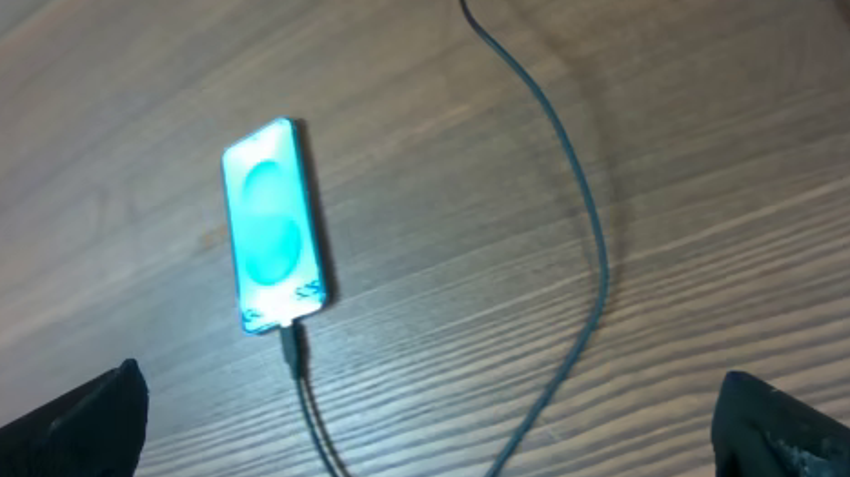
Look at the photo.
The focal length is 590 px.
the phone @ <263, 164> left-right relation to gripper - Left
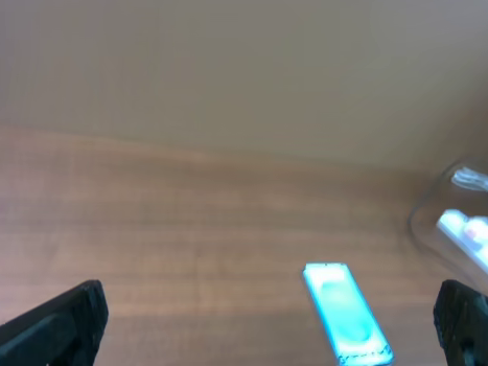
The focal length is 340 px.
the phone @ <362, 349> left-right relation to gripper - Right
